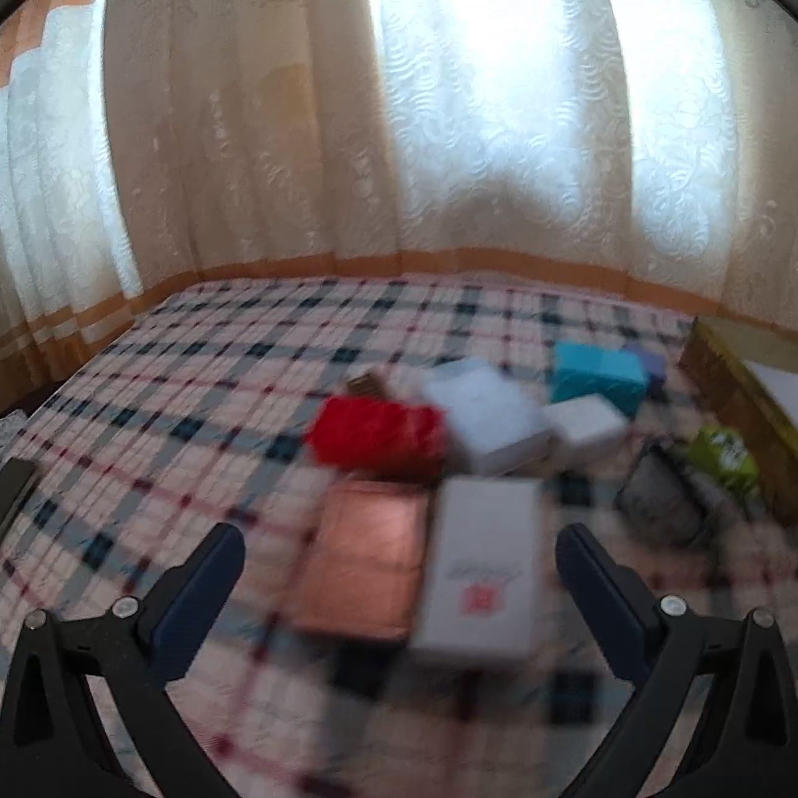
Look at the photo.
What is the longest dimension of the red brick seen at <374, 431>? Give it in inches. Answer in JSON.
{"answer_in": 2.5}
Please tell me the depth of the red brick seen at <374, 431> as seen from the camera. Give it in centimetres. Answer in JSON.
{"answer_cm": 17.0}
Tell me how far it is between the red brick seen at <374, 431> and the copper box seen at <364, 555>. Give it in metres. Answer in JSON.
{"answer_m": 0.056}
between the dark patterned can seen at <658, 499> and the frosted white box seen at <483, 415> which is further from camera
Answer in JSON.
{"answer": "frosted white box"}
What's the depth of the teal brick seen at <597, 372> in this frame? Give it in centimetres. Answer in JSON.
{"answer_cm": 20.9}
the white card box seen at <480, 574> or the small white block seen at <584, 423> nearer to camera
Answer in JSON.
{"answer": "white card box"}
